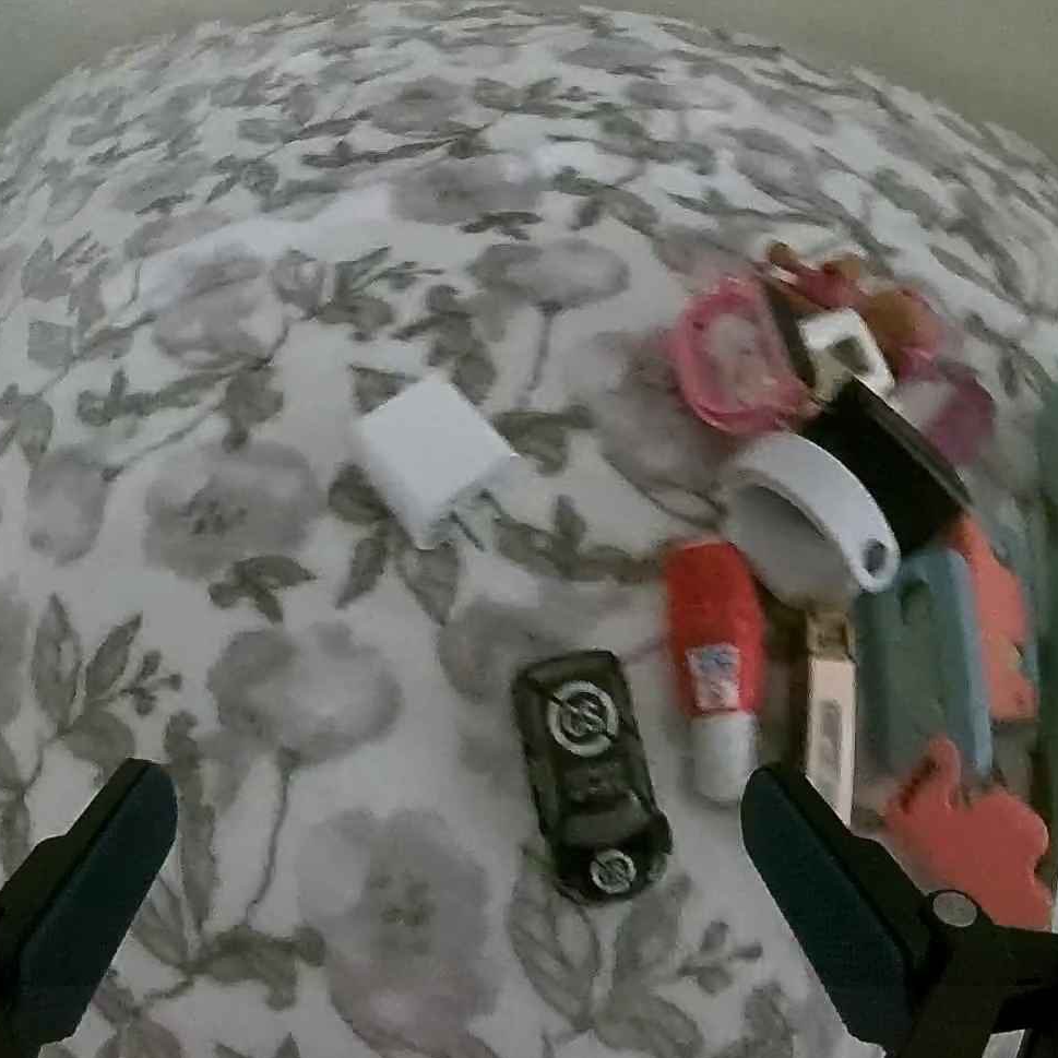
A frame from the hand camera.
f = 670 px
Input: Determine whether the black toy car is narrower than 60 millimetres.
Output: Yes.
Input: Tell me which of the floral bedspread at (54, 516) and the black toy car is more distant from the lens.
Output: The floral bedspread.
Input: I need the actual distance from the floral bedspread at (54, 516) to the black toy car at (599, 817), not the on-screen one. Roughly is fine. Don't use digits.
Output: Two hundred thirty-five millimetres.
